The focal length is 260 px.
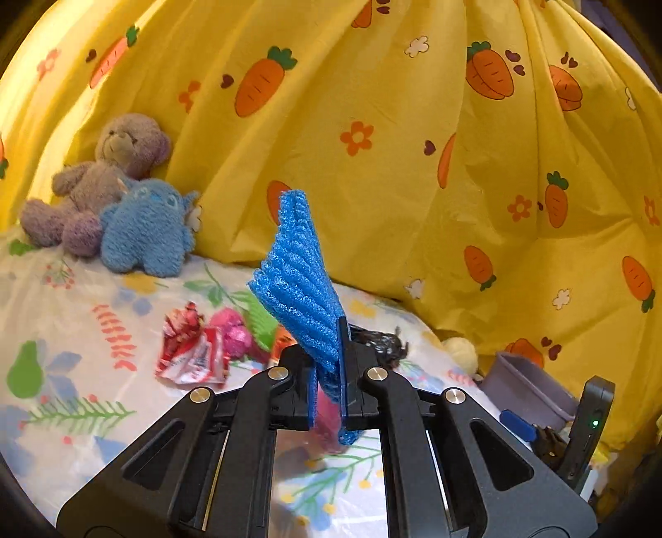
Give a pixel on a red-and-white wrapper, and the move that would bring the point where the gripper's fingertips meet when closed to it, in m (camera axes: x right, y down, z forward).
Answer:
(188, 352), offset (-0.134, 0.051, 0.075)

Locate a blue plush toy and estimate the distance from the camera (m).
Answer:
(145, 231), 0.342 m

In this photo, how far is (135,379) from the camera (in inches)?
7.10

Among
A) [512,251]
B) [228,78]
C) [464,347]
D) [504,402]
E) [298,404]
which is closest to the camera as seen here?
[298,404]

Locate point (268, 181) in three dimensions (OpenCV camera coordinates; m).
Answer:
(-0.125, -0.173, 0.500)

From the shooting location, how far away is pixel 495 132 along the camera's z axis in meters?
0.498

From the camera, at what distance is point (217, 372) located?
8.91 inches

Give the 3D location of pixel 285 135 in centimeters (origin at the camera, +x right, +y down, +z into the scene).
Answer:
(-8.6, -26.0, 46.1)

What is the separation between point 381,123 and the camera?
1.536 feet

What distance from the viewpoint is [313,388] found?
78 millimetres

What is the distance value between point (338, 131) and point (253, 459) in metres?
0.575

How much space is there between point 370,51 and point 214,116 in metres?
0.373

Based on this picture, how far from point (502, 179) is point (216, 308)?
2.436 feet

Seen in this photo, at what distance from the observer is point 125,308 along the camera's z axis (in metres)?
0.260

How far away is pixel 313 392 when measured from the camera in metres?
0.077

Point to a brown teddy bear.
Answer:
(104,178)

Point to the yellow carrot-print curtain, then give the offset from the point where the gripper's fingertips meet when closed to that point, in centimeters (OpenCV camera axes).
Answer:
[393,144], offset (13.4, -27.9, 33.2)

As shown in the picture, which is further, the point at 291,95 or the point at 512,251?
the point at 512,251

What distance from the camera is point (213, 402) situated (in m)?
0.063

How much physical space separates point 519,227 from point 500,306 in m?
0.258

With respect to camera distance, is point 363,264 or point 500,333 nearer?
point 363,264

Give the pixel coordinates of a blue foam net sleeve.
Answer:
[300, 282]
